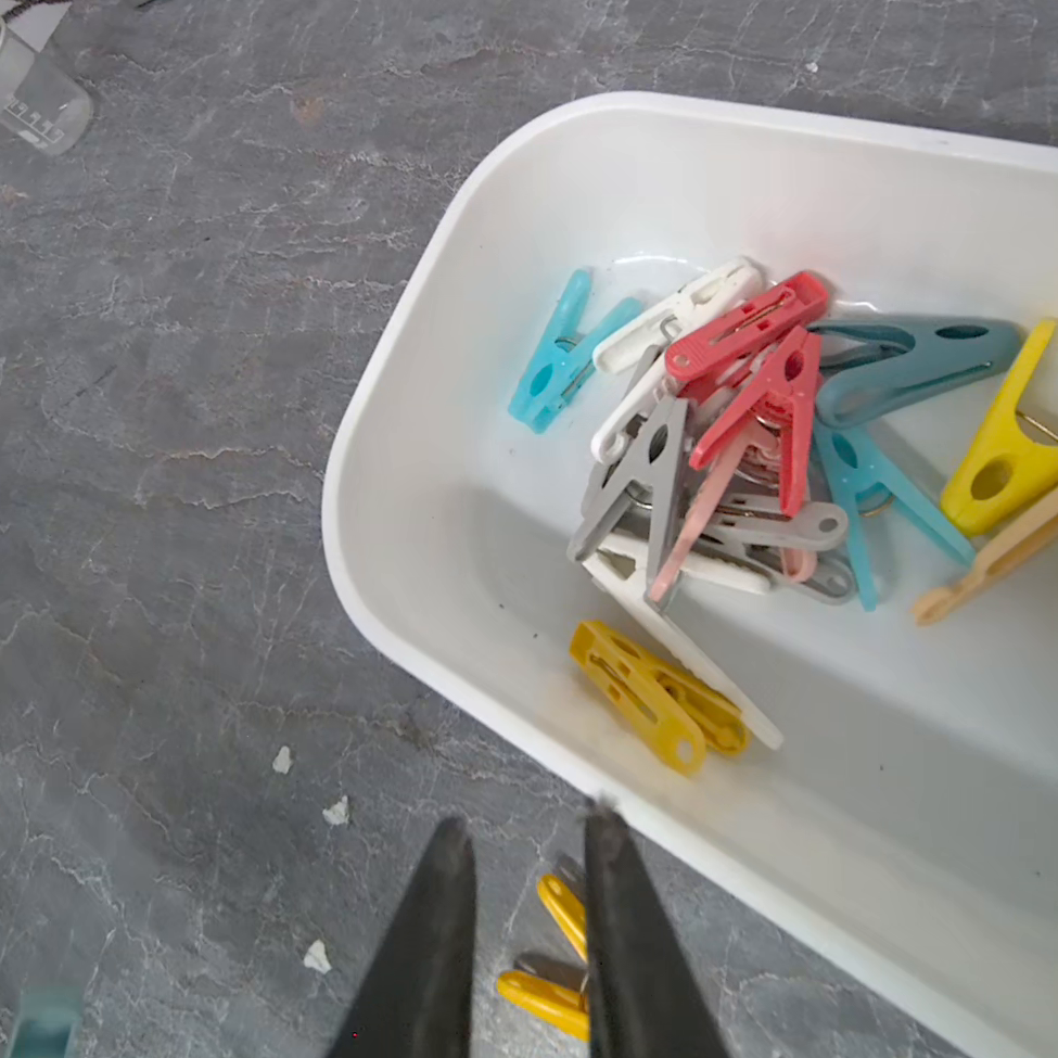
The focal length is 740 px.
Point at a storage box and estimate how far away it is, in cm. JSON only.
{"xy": [358, 491], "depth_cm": 21.4}
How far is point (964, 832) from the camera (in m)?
0.182
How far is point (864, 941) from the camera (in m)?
0.136
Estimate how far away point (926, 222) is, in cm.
19.2
